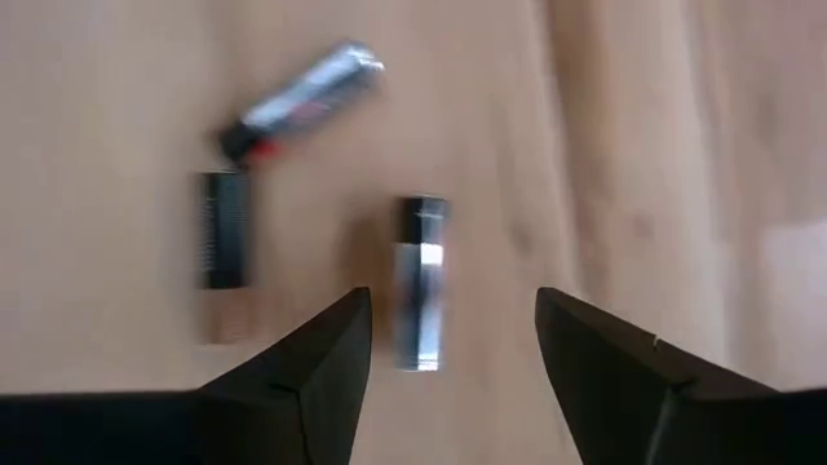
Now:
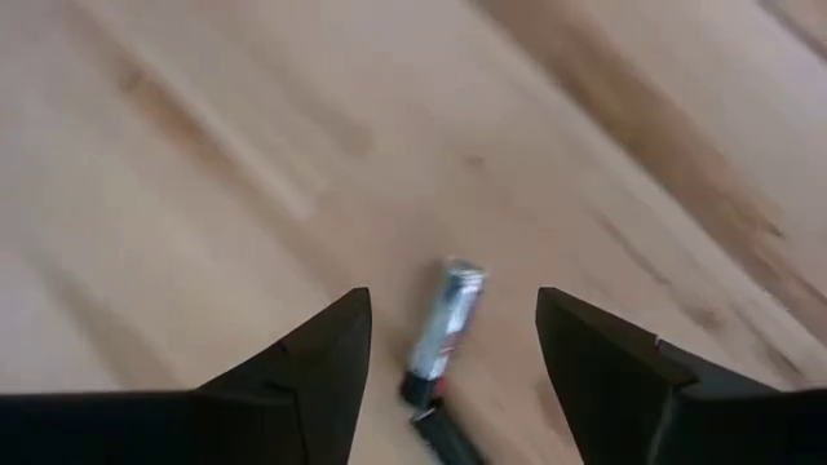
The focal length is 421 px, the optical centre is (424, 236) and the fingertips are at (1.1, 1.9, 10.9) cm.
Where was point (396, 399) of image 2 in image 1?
[202, 146]
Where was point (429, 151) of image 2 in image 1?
out of view
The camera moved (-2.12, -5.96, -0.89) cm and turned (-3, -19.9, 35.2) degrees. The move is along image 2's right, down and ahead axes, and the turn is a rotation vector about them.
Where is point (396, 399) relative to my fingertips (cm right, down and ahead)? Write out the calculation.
In image 1: (202, 146)
Lens distortion: small
Without the rotation = (202, 146) rotated by (3, 19.9, -35.2) degrees = (342, 224)
Shift in y = 224 − 399 = -175 px
Pixels from centre = 224 − 236 = -12 px
Depth = (focal length × move down − pixels from centre × move ahead) ÷ shift = (421 × (-5.96) − (-12) × (-0.89)) ÷ (-175) = (-2509.16 − 10.68) ÷ (-175) = -2519.84 ÷ (-175) = 14.4 cm
Right of the camera = (x − centre x) × depth ÷ focal length = (396 − 424) × 14.4 ÷ 421 = -1.0 cm
Down from the camera = (y − centre y) × depth ÷ focal length = (399 − 236) × 14.4 ÷ 421 = 5.6 cm
Offset = (right, down, depth) − fingertips = (-1.0, 5.6, 14.4) − (1.1, 1.9, 10.9) = (-2.1, 3.7, 3.5) cm
Between the fingers? no
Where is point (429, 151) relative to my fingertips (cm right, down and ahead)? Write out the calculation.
In image 1: out of view, so can't triangulate
Depth by eye ≈ 12.5 cm
Right of the camera = (x − centre x) × depth ÷ focal length = (429 − 424) × 12.5 ÷ 421 = 0.1 cm
Down from the camera = (y − centre y) × depth ÷ focal length = (151 − 236) × 12.5 ÷ 421 = -2.5 cm
Offset = (right, down, depth) − fingertips = (0.1, -2.5, 12.5) − (1.1, 1.9, 10.9) = (-1.0, -4.4, 1.6) cm
Between the fingers? no
